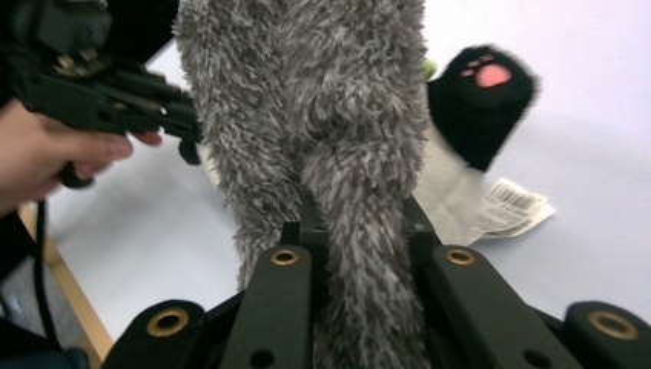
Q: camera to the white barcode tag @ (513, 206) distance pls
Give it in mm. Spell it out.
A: Two hundred thirty-three millimetres
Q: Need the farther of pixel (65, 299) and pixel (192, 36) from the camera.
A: Pixel (65, 299)
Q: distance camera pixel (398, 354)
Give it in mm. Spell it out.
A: Seventy-one millimetres
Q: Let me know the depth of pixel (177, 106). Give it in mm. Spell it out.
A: Two hundred forty-five millimetres
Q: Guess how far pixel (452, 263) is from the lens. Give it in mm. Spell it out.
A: Seventy-one millimetres
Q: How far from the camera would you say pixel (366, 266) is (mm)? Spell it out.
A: Seventy-four millimetres
